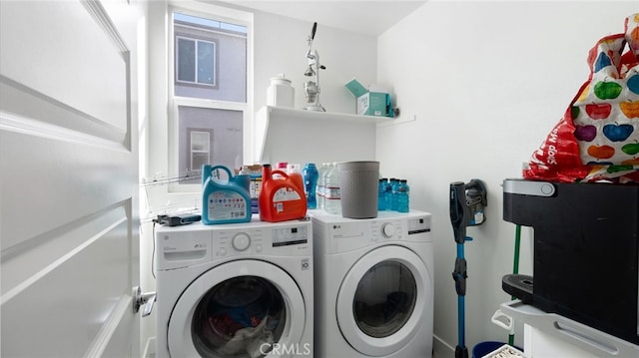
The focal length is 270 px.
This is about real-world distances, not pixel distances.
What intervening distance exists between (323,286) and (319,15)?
81.0 inches

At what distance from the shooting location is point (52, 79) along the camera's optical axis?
1.21 ft

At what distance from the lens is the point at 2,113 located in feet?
0.92

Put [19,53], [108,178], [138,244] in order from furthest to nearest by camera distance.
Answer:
[138,244] > [108,178] > [19,53]

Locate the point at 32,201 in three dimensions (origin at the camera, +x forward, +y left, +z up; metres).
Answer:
(0.32, 0.34, -0.03)

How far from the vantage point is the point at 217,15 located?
84.7 inches

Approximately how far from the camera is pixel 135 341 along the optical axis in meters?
0.79

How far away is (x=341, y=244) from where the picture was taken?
4.59 ft

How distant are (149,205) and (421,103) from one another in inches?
83.3

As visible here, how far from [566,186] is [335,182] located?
1.16 meters

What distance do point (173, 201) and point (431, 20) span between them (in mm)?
2301

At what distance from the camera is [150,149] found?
1.89 metres

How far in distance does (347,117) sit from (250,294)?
1539 mm

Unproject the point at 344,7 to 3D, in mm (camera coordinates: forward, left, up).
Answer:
(2086, -197, 1326)

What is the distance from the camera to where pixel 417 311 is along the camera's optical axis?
1.55m

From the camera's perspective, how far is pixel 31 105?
0.33 meters

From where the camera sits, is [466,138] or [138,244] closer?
[138,244]

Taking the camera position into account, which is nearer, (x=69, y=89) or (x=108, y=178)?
(x=69, y=89)

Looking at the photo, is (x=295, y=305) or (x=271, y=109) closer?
(x=295, y=305)

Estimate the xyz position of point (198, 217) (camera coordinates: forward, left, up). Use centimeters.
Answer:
(134, 60, -19)

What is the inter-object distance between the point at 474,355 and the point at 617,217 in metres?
1.16

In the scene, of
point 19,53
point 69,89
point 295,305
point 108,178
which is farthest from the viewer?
point 295,305

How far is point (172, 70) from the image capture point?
6.71 ft
